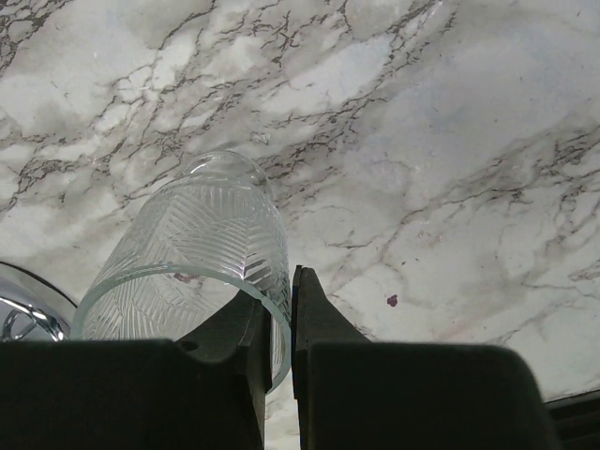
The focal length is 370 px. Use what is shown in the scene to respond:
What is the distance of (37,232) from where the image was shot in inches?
9.41

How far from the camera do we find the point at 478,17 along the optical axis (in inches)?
7.41

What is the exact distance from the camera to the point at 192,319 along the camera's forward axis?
0.15 meters

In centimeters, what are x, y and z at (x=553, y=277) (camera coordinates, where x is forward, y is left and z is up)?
(24.9, -17.2, -3.3)

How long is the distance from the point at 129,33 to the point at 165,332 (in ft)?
0.52

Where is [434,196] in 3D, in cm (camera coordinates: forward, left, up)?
(22.7, -8.1, 2.1)

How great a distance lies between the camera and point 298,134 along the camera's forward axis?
8.38 inches

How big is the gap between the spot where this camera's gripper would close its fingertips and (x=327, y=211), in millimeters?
91

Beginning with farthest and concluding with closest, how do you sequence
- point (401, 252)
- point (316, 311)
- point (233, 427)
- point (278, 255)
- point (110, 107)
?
point (401, 252) > point (110, 107) > point (278, 255) > point (316, 311) > point (233, 427)

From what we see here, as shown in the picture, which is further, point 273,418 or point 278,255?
point 273,418

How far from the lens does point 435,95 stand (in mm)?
204

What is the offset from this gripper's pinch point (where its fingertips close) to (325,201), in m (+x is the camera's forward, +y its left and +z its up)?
(0.080, -0.021, 0.037)

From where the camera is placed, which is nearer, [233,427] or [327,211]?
[233,427]

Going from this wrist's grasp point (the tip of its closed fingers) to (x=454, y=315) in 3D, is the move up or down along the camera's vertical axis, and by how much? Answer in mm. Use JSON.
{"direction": "down", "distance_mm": 43}

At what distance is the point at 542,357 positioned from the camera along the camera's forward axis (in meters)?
0.28

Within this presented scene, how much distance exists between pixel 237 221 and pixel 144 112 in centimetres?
12.2

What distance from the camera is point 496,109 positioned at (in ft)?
0.68

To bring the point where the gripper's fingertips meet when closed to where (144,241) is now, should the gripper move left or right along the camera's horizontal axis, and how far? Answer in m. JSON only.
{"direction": "left", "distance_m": 0.044}

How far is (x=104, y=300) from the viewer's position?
12.4cm

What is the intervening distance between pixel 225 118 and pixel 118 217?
0.314 feet

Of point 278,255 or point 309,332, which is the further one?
point 278,255

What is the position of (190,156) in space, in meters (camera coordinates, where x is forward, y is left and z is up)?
(0.218, 0.067, 0.044)

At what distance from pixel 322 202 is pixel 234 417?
175 millimetres

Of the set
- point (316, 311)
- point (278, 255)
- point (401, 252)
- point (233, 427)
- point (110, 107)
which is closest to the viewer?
point (233, 427)

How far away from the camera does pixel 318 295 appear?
0.355 ft

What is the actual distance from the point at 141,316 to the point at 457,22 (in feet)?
0.68

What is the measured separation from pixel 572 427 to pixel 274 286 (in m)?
0.33
